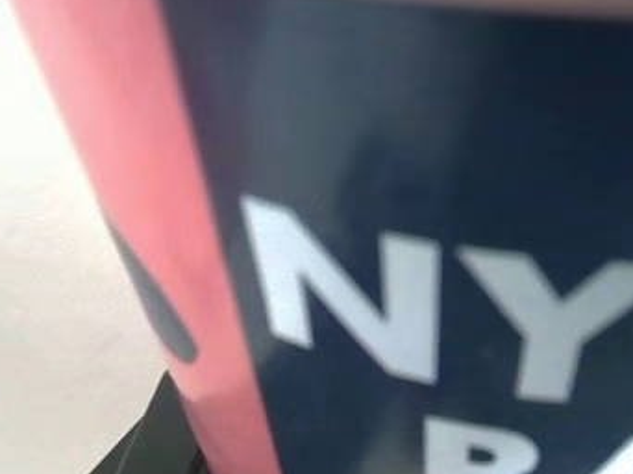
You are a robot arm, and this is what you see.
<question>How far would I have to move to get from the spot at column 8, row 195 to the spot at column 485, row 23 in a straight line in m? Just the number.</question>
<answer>0.136</answer>
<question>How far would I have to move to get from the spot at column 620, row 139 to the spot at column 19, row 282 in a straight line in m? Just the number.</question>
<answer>0.136</answer>
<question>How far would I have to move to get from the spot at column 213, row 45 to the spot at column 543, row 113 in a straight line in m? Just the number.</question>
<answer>0.020</answer>
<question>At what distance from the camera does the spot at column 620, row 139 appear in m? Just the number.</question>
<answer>0.040</answer>
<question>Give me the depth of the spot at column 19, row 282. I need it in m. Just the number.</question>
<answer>0.152</answer>
